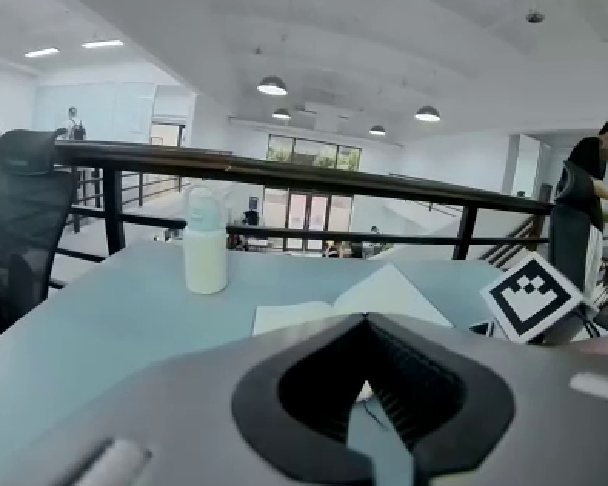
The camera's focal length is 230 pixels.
Locate a dark railing with one point. If something is missing from the image, reply "absent".
(324, 176)

How far is the spot at (394, 223) away from the spot at (305, 91)? No need to be exact. Say it as you would aloud.
fourteen feet

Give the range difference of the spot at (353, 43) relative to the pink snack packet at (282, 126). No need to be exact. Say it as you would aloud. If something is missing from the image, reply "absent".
absent

